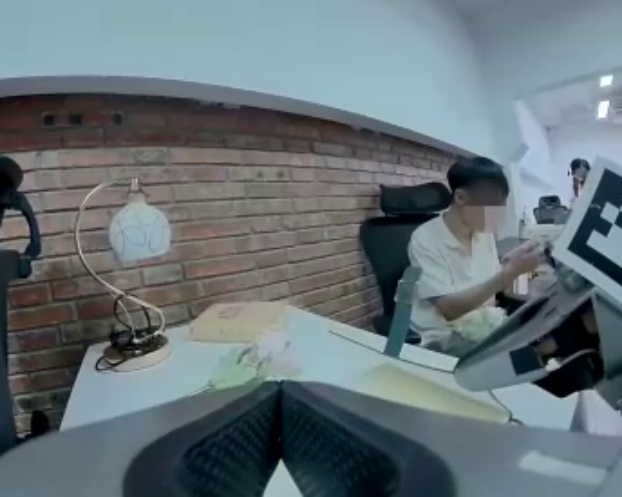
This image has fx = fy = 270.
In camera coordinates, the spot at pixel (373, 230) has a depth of 1198 mm.
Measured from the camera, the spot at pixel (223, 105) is 830 mm away.
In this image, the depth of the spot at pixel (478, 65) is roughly 2357 mm.
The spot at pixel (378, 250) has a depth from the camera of 1177 mm.
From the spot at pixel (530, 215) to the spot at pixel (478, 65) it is 2541 mm.
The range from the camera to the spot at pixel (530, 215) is 3701 mm.
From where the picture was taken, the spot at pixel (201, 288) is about 783 mm away.
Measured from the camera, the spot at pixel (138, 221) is 490 mm away.
